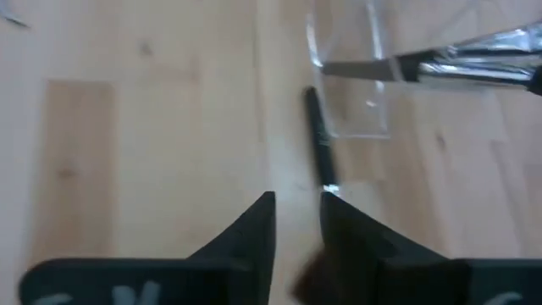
If you measured from the camera, how much farther would pixel [240, 74] be than pixel [116, 248] in inches? By about 1.7 inches.
Which object lies further away from the lens, the loose brush at pixel [318, 144] or pixel [341, 37]? I think pixel [341, 37].
Depth to pixel [53, 51], please. Answer in inches. Its depth is about 6.7 inches.
which one is more distant pixel [282, 240] or pixel [258, 22] Pixel [258, 22] lies farther out.
